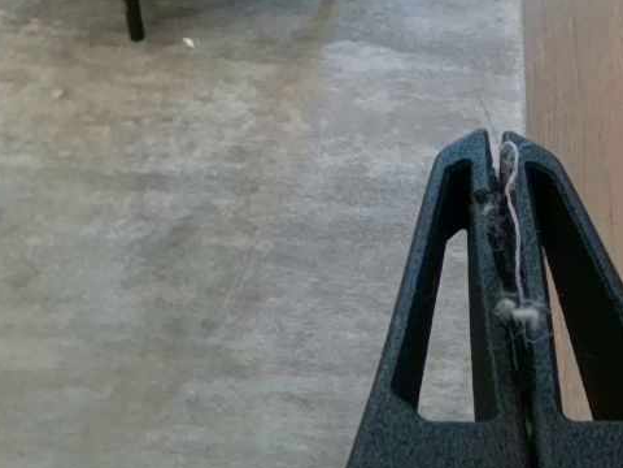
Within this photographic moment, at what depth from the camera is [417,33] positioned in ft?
5.355

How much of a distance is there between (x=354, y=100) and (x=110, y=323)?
0.580m

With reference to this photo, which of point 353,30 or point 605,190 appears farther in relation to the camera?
point 353,30

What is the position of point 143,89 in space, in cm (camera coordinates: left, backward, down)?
(30.3, -158.1, -26.5)

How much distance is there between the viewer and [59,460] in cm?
119.4

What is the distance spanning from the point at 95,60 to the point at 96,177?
0.937 ft

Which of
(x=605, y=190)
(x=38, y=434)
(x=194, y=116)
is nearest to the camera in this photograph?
(x=38, y=434)

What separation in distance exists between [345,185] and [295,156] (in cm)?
10.9

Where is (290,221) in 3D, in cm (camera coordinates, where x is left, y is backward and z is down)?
(3.1, -139.3, -1.9)

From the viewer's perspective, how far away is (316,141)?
1.489m

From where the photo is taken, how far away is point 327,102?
5.052 ft

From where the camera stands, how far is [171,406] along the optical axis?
1227 mm

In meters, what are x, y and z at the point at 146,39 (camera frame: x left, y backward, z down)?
(0.314, -1.658, -0.374)

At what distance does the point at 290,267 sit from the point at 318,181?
6.86 inches

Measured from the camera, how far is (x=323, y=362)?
1.248 meters

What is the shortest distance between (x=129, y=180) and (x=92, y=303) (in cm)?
23.9

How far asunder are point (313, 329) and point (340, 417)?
14.7 centimetres

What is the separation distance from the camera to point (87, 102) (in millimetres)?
1571

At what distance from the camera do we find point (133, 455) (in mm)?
1190

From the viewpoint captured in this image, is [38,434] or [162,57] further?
[162,57]

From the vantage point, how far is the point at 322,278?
1328 millimetres

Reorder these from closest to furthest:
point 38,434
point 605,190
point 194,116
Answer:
point 38,434 → point 605,190 → point 194,116
